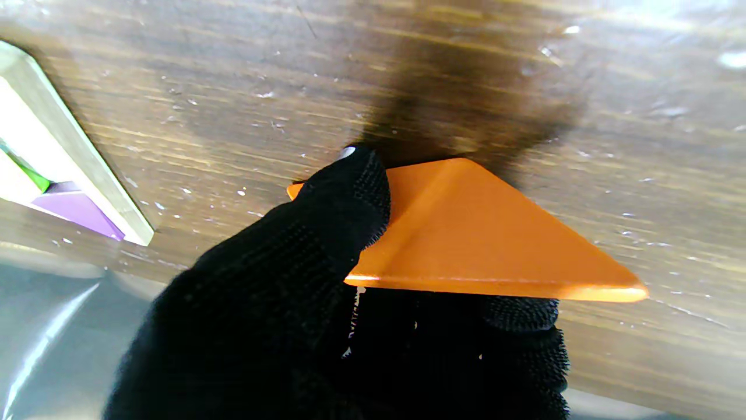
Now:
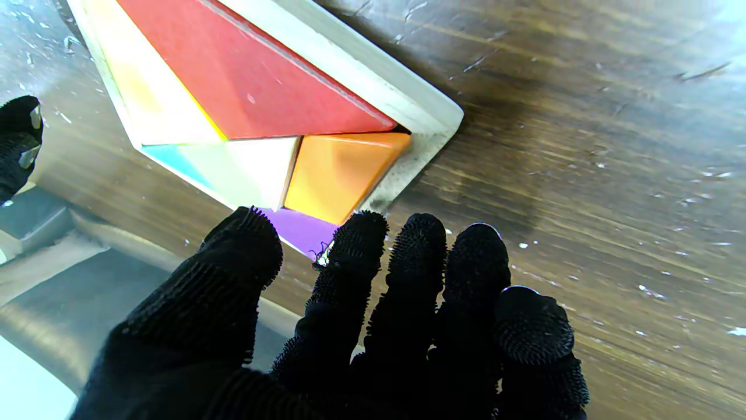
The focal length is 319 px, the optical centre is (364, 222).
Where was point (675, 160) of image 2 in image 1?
[227, 86]
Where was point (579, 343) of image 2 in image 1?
hidden
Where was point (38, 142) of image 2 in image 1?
out of view
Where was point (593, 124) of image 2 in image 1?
[142, 61]
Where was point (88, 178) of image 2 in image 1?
out of view
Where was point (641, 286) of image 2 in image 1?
hidden
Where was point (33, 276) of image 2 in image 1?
out of view
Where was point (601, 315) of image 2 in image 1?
hidden
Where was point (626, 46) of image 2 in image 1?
out of view
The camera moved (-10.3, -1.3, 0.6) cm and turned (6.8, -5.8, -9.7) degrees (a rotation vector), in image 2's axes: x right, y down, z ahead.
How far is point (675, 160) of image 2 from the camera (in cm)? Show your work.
Same point in image 1: (227, 86)
Lens distortion: small
With the camera's turn undone = (227, 86) rotated by (-6.8, 5.8, 9.7) degrees = (288, 116)
Parallax in x = 288 - 675 = -387 px
Pixels from centre = 288 - 364 = -76 px
Depth = (focal length × move right - pixels from centre × move ahead) / parallax = (319 × (-10.3) - (-76) × 0.6) / (-387) = (-3285.7 - (-45.6)) / (-387) = -3240.1 / (-387) = 8.4 cm
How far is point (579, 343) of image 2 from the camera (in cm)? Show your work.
Same point in image 1: hidden, so can't triangulate
Depth ≈ 17.4 cm
